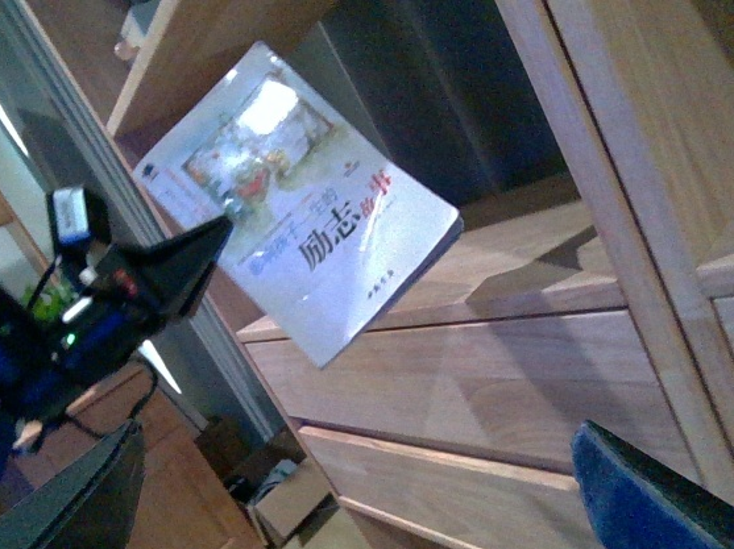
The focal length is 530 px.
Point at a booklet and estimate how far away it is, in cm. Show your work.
Pixel: (336, 231)
Endpoints: (199, 103), (396, 297)
Apparent size = √((396 − 199)² + (297 − 103)²) = 276 px
Actual size ≈ 20.6 cm
Distance from the camera = focal length × actual size / apparent size = 530 × 20.6 / 276 = 39.6 cm
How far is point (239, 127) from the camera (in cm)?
38.5
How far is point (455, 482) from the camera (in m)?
0.58
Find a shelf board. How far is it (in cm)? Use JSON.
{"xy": [536, 262], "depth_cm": 41.7}
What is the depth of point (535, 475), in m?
0.48
